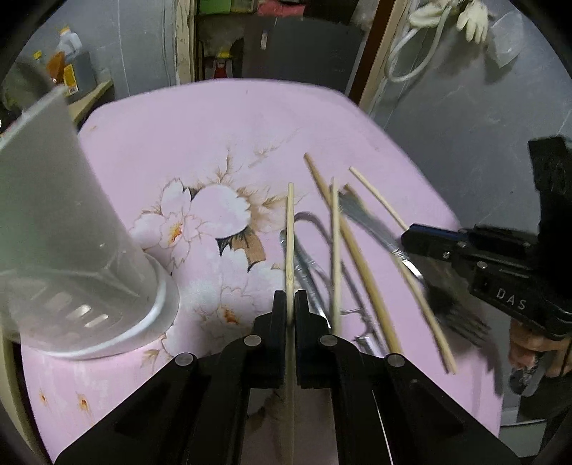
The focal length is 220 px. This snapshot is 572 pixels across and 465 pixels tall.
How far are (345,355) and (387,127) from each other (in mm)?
1039

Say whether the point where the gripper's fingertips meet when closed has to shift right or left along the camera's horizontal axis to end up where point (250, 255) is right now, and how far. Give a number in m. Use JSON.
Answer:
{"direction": "left", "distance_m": 0.025}

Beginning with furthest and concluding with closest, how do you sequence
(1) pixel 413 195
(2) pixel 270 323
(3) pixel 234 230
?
(1) pixel 413 195 > (3) pixel 234 230 > (2) pixel 270 323

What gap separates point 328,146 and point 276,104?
10.7 centimetres

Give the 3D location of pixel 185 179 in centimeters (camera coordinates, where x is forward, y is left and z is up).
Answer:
(17.0, 8.9, 5.4)

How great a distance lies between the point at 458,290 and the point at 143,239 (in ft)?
0.827

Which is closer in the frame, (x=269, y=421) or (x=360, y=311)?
(x=269, y=421)

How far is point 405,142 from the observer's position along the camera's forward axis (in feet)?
2.510

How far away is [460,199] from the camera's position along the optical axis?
1.924 feet

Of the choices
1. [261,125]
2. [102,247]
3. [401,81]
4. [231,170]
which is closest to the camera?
[102,247]

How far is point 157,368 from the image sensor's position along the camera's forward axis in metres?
0.098

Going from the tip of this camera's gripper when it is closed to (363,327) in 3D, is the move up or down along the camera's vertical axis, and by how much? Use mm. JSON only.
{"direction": "down", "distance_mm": 23}

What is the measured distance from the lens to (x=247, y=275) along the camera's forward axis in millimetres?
140

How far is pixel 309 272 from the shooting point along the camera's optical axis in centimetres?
14.9

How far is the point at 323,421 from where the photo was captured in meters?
0.098

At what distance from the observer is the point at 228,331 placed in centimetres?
11.8

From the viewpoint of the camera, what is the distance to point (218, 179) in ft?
0.575

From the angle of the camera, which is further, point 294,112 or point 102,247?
point 294,112

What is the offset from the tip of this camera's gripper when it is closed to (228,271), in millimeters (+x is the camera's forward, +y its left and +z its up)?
(8, 38, 15)

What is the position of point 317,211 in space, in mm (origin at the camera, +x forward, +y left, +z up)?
(176, -24, 24)

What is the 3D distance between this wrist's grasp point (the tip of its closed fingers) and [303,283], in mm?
19

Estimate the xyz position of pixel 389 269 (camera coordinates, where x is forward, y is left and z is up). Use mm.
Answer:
(157, -80, -23)

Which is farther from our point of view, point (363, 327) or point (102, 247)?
point (363, 327)

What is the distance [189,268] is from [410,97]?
968 millimetres

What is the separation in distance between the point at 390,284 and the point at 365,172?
0.396 ft

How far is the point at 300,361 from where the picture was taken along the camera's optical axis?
0.226 feet

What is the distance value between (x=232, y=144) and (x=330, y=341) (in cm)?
19.7
